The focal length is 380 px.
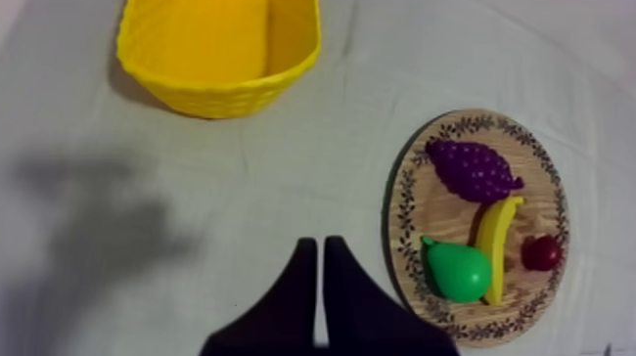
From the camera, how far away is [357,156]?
45.3 centimetres

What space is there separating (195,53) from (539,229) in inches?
21.20

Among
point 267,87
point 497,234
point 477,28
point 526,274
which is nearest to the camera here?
point 267,87

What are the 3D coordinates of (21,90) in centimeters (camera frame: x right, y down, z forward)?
(-38.0, -11.3, 36.4)

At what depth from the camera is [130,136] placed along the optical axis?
39.2 centimetres

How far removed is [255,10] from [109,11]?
0.203 metres

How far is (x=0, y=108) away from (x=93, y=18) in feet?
0.569

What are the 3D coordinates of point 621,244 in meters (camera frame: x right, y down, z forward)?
(0.597, 0.131, 0.556)

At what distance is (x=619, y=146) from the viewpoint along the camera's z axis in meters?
0.602

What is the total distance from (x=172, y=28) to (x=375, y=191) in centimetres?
32.0

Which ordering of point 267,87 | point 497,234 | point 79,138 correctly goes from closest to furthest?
point 267,87 → point 79,138 → point 497,234

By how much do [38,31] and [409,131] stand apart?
0.527 m

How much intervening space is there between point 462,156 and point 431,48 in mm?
182

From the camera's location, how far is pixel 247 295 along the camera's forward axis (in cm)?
38.9

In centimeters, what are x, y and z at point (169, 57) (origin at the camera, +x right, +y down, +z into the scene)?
(-17.8, -14.5, 41.4)

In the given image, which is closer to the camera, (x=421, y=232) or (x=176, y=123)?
(x=176, y=123)

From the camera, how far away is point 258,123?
43.2 cm

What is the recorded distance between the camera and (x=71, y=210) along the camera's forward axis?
35.9 cm

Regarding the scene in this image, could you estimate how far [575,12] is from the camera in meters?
0.515

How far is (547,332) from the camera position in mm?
474

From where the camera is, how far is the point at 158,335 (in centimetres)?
35.5

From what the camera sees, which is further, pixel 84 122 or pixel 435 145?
pixel 435 145
